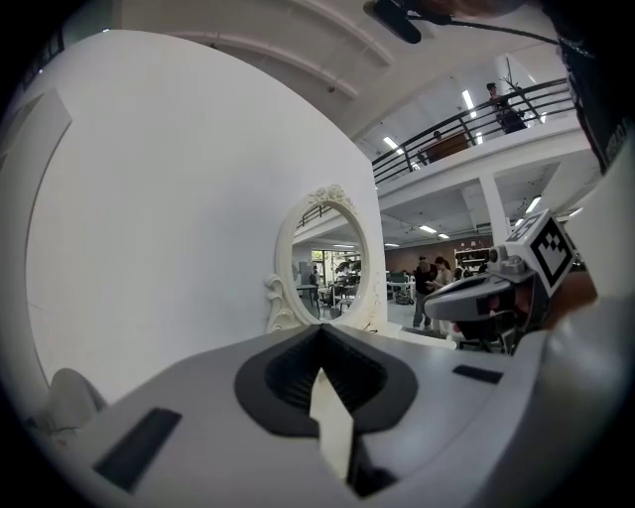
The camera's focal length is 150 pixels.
Report the depth value at the point at (404, 186). Measure in metres. Use a full sentence. The point at (404, 186) lies at roughly 2.666 metres from the camera.
What is the distance between the camera and the point at (240, 258)? Measure in metres. Use a full sentence. The point at (240, 258) sits 0.500 metres from the camera.
Say the depth of the point at (439, 213). Measure in metres. Use a full sentence. The distance between the camera and the point at (439, 213) comes out to 3.559 metres.
Give the depth of the point at (248, 186) relative to the camera. Measure in metres. Use a full sentence. Looking through the camera, the point at (248, 186) is about 0.533 metres away.
What's the camera depth reading for the point at (207, 282)? Measure in metres. Use a full sentence. The range from the camera to the point at (207, 282) is 0.432 metres.
